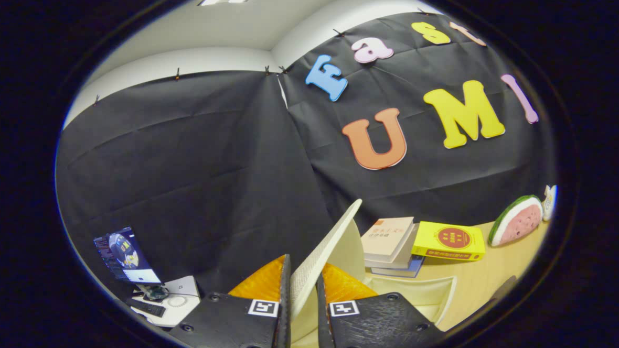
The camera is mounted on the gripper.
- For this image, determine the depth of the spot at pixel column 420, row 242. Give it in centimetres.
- 39.5 centimetres
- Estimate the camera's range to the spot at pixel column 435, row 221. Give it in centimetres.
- 63.3 centimetres
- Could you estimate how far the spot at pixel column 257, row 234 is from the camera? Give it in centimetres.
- 85.7 centimetres
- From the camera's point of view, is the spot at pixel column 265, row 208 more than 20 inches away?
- yes
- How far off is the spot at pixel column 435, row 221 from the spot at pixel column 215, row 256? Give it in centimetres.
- 117.9 centimetres
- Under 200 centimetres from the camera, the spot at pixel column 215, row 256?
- yes
